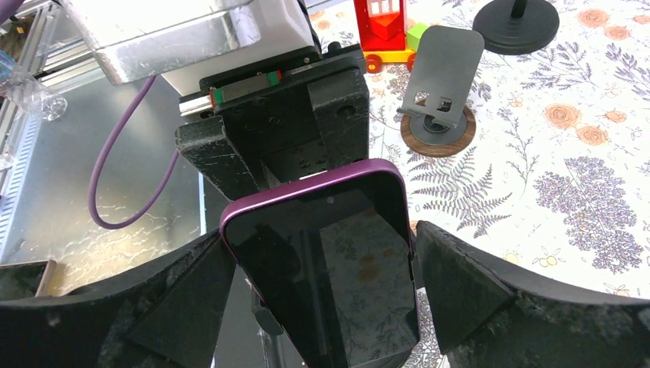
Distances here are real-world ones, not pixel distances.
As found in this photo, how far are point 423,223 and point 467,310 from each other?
0.181 ft

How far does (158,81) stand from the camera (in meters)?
0.620

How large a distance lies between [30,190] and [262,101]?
64.8cm

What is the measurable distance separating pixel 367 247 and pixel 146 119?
1.882 feet

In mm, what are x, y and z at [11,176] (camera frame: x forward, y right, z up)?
(591, -571, 20)

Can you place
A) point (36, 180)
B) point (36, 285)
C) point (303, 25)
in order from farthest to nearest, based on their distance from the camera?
1. point (36, 180)
2. point (36, 285)
3. point (303, 25)

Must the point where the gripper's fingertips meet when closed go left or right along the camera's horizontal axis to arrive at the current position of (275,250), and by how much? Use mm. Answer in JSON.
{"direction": "left", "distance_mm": 19}

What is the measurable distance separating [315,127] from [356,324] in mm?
96

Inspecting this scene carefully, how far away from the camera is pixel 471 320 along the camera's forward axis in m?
0.091

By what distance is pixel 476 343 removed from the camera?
3.50 inches

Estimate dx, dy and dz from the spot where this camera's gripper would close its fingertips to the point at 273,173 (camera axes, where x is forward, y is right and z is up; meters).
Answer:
(0.035, -0.030, 0.026)

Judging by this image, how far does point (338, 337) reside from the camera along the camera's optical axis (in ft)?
0.527

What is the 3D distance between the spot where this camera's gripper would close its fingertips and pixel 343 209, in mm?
30

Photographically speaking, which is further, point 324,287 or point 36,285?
point 36,285

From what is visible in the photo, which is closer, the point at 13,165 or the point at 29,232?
the point at 29,232

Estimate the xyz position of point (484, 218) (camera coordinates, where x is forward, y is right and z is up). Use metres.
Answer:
(0.366, 0.173, -0.035)

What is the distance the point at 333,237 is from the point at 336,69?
64 mm

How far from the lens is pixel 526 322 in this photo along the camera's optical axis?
6.6 cm

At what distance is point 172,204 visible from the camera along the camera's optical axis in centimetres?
47.4

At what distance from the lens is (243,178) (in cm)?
14.7

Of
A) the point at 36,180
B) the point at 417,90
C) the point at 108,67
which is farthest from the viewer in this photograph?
the point at 36,180

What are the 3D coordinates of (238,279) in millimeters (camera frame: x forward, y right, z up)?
(396, -107, -110)

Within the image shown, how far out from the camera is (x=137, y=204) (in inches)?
19.29

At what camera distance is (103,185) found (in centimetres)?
52.7

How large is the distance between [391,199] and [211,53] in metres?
0.077

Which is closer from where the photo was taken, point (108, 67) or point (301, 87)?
point (108, 67)

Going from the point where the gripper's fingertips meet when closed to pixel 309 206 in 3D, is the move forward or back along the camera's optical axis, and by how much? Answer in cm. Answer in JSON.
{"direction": "back", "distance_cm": 3.1}
